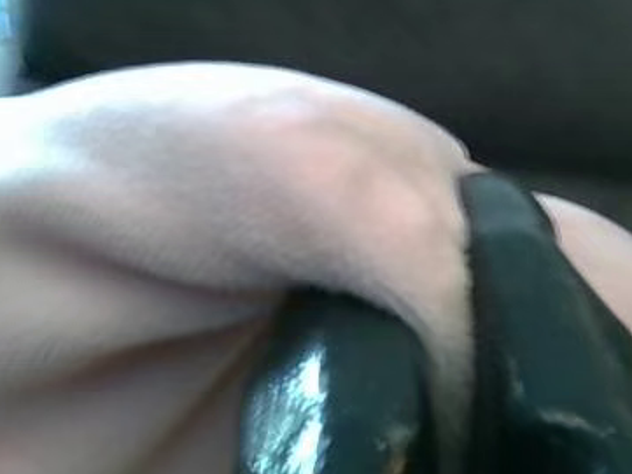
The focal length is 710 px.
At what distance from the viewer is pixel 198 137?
71 millimetres

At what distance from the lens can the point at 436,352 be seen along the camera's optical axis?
0.200 feet

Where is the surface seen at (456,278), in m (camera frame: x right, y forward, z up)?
(0.013, 0.065, -0.004)

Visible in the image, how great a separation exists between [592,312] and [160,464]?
0.154 feet

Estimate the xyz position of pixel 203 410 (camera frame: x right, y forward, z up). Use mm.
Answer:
(-12, 75, -18)

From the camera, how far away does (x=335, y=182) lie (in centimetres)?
6.7

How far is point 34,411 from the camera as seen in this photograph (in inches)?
2.98

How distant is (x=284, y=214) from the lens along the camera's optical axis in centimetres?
6.4

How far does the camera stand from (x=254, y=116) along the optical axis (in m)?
0.072

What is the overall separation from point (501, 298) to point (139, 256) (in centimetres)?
3.5

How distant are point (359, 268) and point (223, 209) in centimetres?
1.4

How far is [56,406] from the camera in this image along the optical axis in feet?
0.248

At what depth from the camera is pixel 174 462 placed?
2.99 inches

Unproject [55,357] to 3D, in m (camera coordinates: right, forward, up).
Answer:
(-0.027, 0.073, -0.012)

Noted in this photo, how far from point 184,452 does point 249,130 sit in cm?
3.5

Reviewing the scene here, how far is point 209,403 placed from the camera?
7.4cm

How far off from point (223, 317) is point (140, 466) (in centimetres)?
2.0
